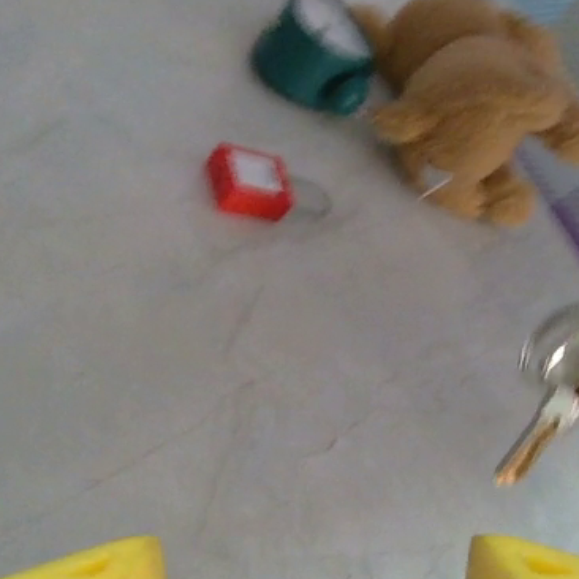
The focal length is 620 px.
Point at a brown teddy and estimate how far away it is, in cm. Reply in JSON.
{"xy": [478, 89], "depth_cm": 45.6}
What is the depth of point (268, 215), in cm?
38.8
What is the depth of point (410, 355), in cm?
40.7
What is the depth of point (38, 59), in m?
0.349
